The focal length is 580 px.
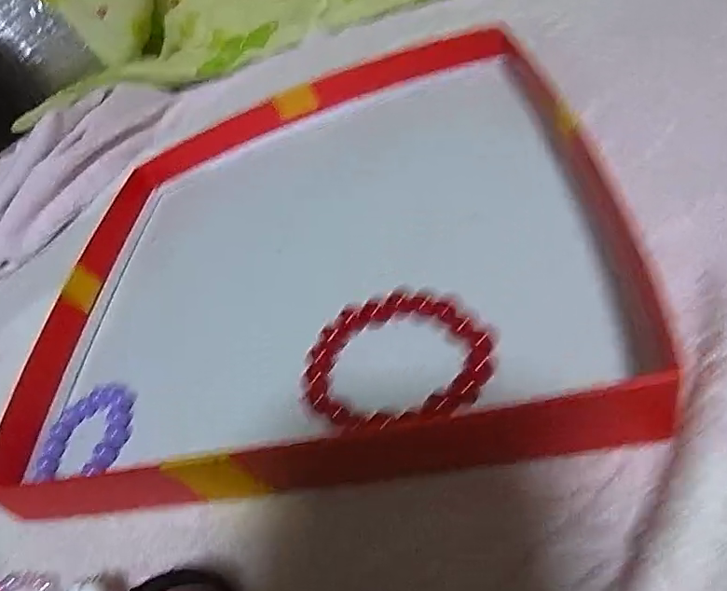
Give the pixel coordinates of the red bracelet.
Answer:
(400,358)

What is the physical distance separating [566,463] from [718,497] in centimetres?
4.5

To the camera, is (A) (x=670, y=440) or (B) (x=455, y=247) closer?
(A) (x=670, y=440)

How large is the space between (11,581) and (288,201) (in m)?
0.231

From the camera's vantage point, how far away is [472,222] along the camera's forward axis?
9.08 inches

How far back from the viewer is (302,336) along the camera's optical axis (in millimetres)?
219

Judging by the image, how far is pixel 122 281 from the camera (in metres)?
0.321

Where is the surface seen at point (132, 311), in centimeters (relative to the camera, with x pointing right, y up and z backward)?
(-12.2, -0.5, -29.0)

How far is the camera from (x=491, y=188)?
24.2cm

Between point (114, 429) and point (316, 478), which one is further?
point (114, 429)

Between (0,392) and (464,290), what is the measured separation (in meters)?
0.306

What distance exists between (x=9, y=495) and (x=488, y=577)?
18.9cm

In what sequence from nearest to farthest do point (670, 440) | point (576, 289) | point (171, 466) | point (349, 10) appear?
point (670, 440), point (171, 466), point (576, 289), point (349, 10)

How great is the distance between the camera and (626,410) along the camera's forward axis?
13.4 centimetres

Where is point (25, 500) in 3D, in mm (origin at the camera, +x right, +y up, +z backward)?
(-138, -78, -194)

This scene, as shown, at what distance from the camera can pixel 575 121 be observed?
21.6cm

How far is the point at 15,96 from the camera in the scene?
954mm

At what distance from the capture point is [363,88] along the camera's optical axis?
349 millimetres
